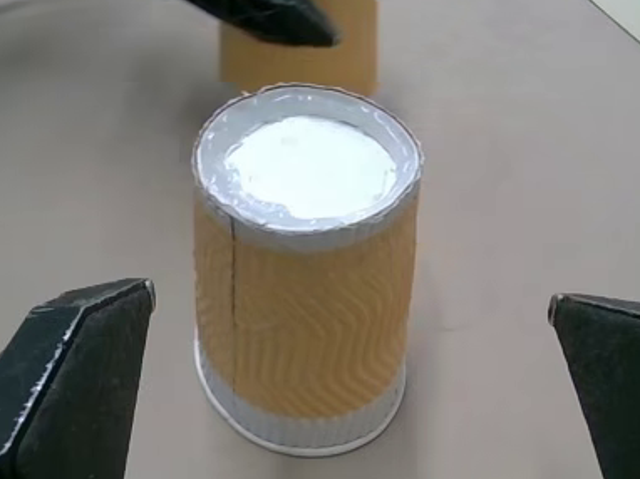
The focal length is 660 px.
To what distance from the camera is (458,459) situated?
0.194m

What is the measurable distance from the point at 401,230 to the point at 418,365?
0.224ft

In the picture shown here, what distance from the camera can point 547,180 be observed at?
285mm

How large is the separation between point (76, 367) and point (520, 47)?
13.29 inches

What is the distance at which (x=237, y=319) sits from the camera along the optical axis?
0.168 metres

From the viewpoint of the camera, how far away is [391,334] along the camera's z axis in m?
0.178

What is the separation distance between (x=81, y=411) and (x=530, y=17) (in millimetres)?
371

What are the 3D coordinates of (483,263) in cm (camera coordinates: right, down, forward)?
(6.1, 0.9, 24.8)

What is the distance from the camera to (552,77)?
339 mm

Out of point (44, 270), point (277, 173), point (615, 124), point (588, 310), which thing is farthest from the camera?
point (615, 124)

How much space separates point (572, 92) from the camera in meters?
0.331

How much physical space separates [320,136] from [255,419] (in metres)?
0.082

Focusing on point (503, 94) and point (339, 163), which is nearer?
point (339, 163)

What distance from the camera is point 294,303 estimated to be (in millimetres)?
159

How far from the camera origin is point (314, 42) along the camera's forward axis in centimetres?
23.4

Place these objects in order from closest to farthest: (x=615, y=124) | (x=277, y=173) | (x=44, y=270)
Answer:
1. (x=277, y=173)
2. (x=44, y=270)
3. (x=615, y=124)

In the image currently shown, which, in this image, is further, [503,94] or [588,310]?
[503,94]

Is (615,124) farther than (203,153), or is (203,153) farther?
(615,124)

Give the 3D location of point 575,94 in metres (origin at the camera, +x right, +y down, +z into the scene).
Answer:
(0.126, -0.071, 0.330)

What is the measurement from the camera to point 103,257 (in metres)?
0.241

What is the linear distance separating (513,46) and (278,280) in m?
0.258

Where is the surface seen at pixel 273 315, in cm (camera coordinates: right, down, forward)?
(-1.1, 1.9, 16.1)

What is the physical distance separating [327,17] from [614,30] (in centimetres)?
21.4
